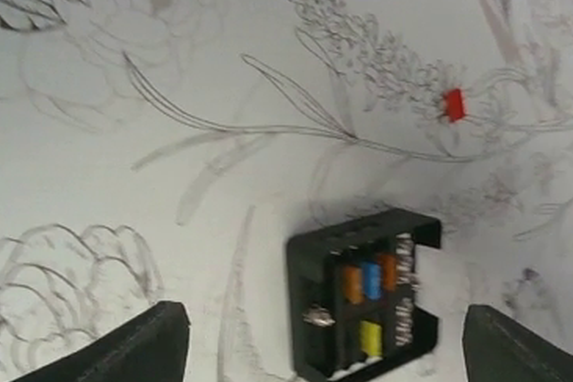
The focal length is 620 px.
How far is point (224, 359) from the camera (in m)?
0.319
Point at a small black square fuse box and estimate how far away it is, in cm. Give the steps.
Position in the image: (359, 324)
Endpoints: (362, 218), (372, 379)
Size in pixels = √((372 − 362)² + (379 − 218)²) = 161 px
True size ≈ 9.2 cm
Depth = focal length × true size / size in pixels = 620 × 9.2 / 161 = 35.4 cm
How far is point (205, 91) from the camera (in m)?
0.277
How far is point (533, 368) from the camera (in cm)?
10.0
